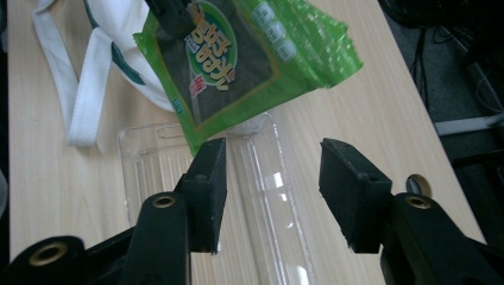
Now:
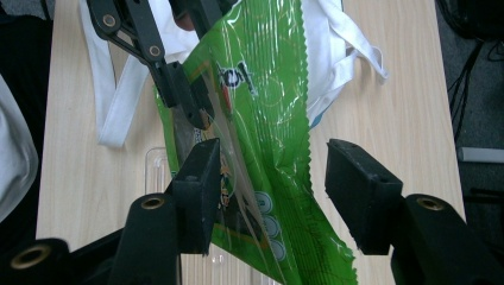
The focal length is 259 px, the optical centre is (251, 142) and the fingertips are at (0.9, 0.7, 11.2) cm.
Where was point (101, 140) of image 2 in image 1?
[71, 139]
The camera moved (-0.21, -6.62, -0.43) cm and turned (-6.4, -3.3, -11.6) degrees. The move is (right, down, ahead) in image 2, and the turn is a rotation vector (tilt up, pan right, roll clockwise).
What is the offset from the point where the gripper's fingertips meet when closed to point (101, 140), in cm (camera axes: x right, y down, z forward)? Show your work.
In image 1: (71, 139)
Lens distortion: small
Without the rotation = (71, 139) rotated by (6.4, 3.3, 11.6) degrees = (97, 77)
Parallax in y = 77 - 140 = -63 px
Pixels from centre = 77 - 142 = -65 px
Depth = (focal length * move down - pixels from centre * move ahead) / parallax = (259 * (-6.62) - (-65) * (-0.43)) / (-63) = (-1714.58 - 27.95) / (-63) = -1742.53 / (-63) = 27.7 cm
Right of the camera = (x - centre x) * depth / focal length = (101 - 251) * 27.7 / 259 = -16.0 cm
Down from the camera = (y - centre y) * depth / focal length = (140 - 142) * 27.7 / 259 = -0.2 cm
Offset = (right, down, depth) - fingertips = (-16.0, -0.2, 27.7) - (0.9, 0.7, 11.2) = (-16.9, -0.9, 16.5) cm
Would the fingertips close on that exact spot? no
